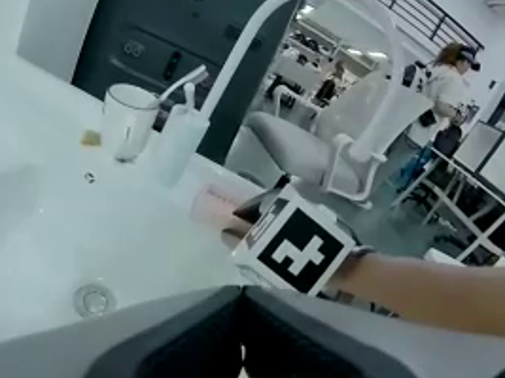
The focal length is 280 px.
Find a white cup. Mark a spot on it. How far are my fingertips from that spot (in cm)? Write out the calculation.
Where the fingertips would meet: at (254, 279), depth ≈ 11.0 cm
White cup: at (131, 110), depth ≈ 35.7 cm
Ahead = object depth − fingertip depth = 35.7 − 11.0 = 24.7 cm
Right of the fingertips ≈ -14.2 cm
Down from the fingertips ≈ -10.3 cm
Total distance = √(ahead² + right² + down²) = √(24.7² + (-14.2)² + (-10.3)²) = 30.3 cm
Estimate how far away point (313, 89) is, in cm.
409.7
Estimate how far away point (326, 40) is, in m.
5.34
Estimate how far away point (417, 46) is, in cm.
538.3
